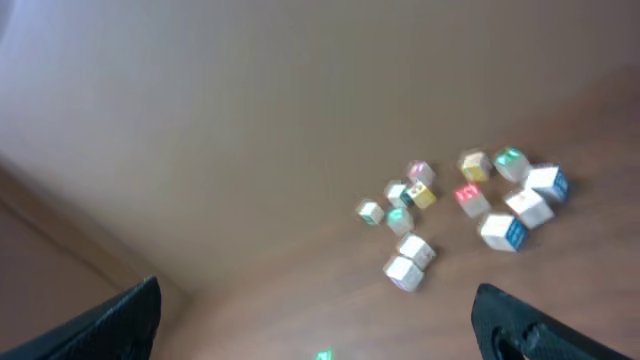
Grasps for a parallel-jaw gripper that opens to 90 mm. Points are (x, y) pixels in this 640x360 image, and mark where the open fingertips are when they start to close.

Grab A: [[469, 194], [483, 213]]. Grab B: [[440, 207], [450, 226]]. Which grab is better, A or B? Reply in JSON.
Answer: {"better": "A", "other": "misses"}

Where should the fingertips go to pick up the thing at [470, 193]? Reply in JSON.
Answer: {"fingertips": [[458, 213], [493, 194]]}

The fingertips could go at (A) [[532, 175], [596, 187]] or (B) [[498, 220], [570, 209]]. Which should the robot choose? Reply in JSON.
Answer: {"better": "B", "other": "off_balance"}

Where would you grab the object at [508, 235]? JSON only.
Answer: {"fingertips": [[505, 212], [543, 227]]}

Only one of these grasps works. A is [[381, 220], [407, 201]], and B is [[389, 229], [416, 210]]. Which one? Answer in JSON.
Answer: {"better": "B", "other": "misses"}

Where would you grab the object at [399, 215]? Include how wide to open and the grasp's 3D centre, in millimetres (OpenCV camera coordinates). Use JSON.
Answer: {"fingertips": [[390, 235], [418, 219]], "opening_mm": 53, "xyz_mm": [143, 79, 529]}

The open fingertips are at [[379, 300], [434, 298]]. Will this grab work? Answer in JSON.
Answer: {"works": false, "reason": "misses"}

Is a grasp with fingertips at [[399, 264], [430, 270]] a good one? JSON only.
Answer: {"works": true}

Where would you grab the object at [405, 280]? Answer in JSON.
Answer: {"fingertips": [[406, 295], [428, 242]]}

